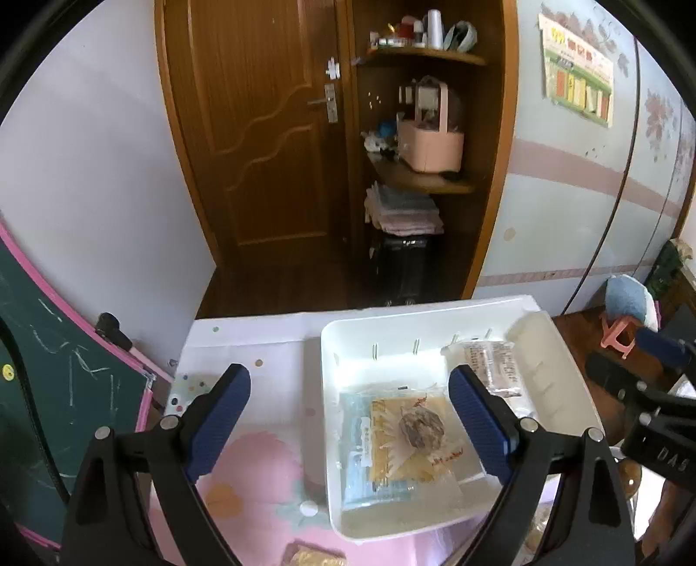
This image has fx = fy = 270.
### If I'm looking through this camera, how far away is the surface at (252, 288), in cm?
About 146.8 centimetres from the camera.

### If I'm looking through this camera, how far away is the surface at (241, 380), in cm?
About 9.8 centimetres from the camera.

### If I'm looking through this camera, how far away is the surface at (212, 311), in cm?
About 135.3 centimetres from the camera.

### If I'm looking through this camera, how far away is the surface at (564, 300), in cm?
About 109.7 centimetres from the camera.

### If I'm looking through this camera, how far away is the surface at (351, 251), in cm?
About 155.5 centimetres from the camera.

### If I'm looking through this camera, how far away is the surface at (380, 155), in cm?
About 95.5 centimetres from the camera.

